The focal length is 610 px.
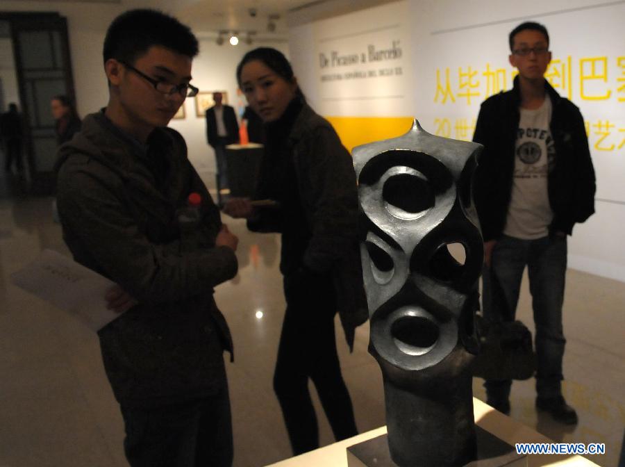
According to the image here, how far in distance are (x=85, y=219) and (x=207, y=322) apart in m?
0.39

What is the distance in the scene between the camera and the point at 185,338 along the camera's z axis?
1410 mm

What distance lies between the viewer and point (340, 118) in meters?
8.09

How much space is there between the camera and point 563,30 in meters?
4.48

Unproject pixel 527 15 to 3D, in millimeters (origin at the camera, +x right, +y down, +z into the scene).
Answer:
(1683, -1705, 4754)

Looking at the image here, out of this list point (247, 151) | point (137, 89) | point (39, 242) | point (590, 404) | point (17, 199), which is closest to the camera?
point (137, 89)

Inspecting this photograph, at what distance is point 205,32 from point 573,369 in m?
10.3

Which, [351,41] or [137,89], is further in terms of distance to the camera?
[351,41]

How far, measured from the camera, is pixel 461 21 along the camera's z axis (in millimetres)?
5484

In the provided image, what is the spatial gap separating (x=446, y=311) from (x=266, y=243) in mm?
5261

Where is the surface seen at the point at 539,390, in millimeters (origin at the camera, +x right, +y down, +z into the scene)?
(992, 686, 2646)

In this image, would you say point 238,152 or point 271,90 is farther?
point 238,152

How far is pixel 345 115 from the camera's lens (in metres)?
7.96

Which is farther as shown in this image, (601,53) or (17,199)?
(17,199)

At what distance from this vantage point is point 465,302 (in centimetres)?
113

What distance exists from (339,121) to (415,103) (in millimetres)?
1875

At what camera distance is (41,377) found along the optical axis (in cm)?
339

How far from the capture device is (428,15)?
5.98m

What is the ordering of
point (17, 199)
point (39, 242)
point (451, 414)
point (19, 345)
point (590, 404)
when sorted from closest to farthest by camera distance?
1. point (451, 414)
2. point (590, 404)
3. point (19, 345)
4. point (39, 242)
5. point (17, 199)

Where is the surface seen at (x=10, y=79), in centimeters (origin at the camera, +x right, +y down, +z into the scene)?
(-1022, -521, 2056)

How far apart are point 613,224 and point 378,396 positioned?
2556 millimetres

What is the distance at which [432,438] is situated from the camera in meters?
1.17

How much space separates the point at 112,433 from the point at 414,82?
4835 mm
